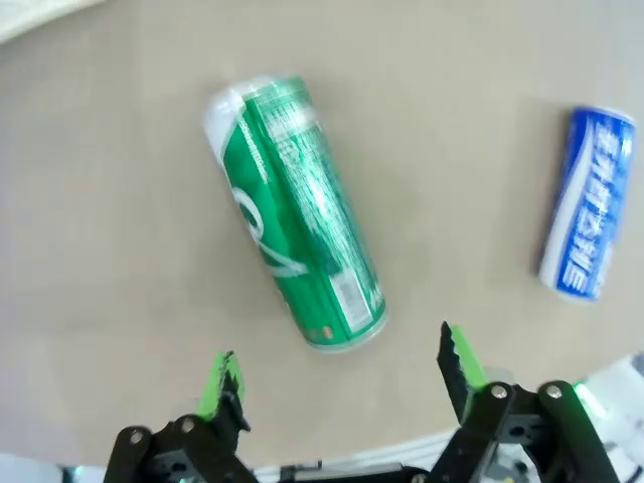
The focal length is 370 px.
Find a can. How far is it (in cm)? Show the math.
Location: (297, 212)
Endpoints: (251, 233), (345, 195)
Size in pixels = √((345 - 251)² + (233 - 195)²) = 101 px
True size ≈ 4.7 cm
Depth = focal length × true size / size in pixels = 370 × 4.7 / 101 = 17.2 cm
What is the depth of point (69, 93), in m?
0.164
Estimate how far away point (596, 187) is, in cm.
19.2
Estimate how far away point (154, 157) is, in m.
0.187
